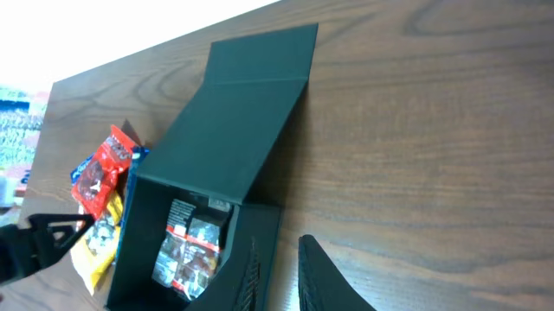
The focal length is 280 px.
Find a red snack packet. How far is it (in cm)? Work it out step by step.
Location: (110, 161)
Endpoints: (83, 206), (127, 136)
Size in pixels = sqrt((127 - 83)^2 + (206 - 136)^2) = 83 px
Physical size ≈ 15.6 cm
Depth = focal length * physical size / size in pixels = 280 * 15.6 / 83 = 52.6 cm
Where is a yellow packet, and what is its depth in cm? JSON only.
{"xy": [95, 249], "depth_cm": 49.8}
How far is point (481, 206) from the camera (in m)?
0.235
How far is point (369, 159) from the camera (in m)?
0.295
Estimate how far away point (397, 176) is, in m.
0.276
